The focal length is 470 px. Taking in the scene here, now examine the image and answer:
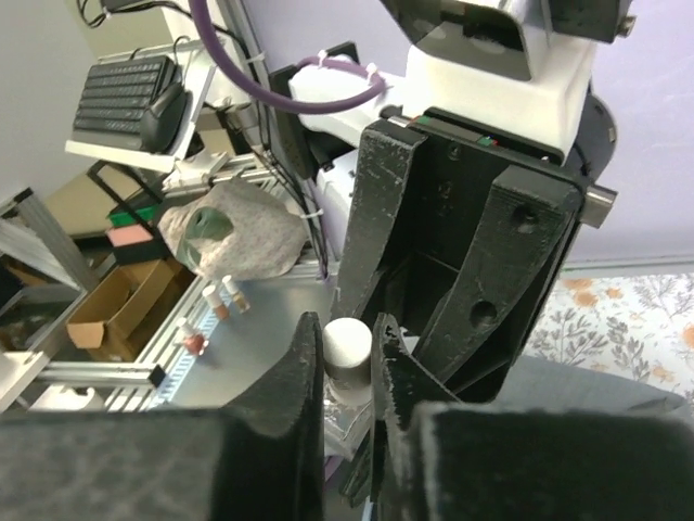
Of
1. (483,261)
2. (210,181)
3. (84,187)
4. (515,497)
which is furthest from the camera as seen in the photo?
(84,187)

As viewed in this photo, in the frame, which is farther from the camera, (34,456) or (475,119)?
(475,119)

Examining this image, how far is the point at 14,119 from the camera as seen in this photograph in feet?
6.332

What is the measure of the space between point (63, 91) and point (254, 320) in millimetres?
1922

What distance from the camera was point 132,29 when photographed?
6.637 ft

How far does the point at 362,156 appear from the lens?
15.8 centimetres

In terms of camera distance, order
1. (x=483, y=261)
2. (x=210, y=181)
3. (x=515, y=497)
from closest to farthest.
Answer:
(x=515, y=497)
(x=483, y=261)
(x=210, y=181)

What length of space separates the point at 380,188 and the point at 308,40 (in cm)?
57.0

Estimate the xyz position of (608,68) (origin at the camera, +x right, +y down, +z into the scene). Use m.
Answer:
(0.330, -0.241, 0.583)

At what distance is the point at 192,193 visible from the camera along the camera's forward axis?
1347mm

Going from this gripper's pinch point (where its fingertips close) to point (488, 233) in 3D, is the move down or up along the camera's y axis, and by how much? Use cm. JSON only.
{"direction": "up", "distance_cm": 2.8}

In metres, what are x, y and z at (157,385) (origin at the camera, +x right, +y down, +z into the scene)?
(-0.297, 0.197, 0.735)

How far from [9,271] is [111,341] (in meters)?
0.836

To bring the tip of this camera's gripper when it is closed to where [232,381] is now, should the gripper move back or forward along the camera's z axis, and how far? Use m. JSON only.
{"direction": "forward", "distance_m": 0.549}

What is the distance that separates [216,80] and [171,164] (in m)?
0.178

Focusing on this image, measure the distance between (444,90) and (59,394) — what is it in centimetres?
86.9

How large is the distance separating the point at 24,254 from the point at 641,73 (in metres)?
2.461

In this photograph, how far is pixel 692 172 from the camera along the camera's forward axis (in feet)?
2.073

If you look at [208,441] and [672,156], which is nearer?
[208,441]

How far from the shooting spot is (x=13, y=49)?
192.1 centimetres

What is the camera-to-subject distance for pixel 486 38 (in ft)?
0.433

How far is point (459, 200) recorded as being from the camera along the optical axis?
0.522 ft

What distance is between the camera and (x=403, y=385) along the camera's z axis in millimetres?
85

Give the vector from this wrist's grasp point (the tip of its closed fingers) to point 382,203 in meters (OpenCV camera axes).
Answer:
(0.011, -0.039, 0.010)

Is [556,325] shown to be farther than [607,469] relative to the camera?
Yes

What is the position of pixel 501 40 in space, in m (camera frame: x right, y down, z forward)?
(0.043, -0.060, 0.128)

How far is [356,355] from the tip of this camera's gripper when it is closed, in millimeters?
46
